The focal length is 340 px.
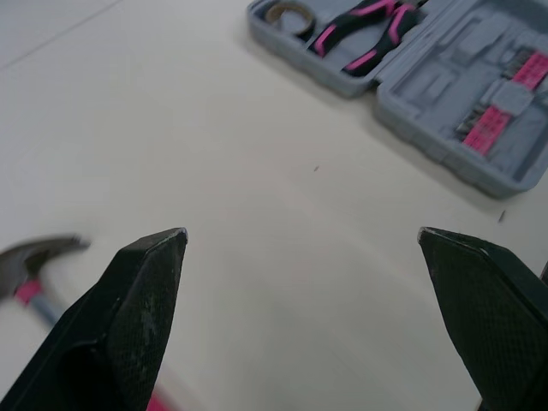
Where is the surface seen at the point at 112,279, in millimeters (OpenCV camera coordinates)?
(-32, 14, 65)

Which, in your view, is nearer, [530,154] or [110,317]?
[110,317]

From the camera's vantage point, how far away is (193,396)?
16.3 centimetres

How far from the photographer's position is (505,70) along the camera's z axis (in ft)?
0.863

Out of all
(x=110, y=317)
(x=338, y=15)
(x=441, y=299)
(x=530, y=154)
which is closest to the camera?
(x=110, y=317)

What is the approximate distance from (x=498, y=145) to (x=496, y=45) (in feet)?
0.336

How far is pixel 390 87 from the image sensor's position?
9.90 inches

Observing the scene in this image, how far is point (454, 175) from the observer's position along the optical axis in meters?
0.238

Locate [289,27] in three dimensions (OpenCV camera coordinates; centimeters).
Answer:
(1.3, -15.3, 28.5)

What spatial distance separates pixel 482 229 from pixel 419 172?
0.055m

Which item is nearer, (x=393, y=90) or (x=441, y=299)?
(x=441, y=299)

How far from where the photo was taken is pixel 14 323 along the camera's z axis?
185 millimetres

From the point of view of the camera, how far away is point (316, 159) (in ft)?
0.787

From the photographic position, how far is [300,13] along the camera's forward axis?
0.289 m

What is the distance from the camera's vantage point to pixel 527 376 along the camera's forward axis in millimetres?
60

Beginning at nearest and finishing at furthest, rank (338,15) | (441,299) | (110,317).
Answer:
(110,317) → (441,299) → (338,15)

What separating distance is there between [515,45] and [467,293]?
0.975 ft

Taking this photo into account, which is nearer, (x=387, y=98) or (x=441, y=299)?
(x=441, y=299)

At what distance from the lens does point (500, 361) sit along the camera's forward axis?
66mm

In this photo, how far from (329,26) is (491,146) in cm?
15.4

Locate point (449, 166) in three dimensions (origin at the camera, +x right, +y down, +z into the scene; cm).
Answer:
(12.4, -3.0, 23.9)

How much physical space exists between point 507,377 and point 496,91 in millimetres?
251

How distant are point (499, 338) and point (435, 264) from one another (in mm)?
28
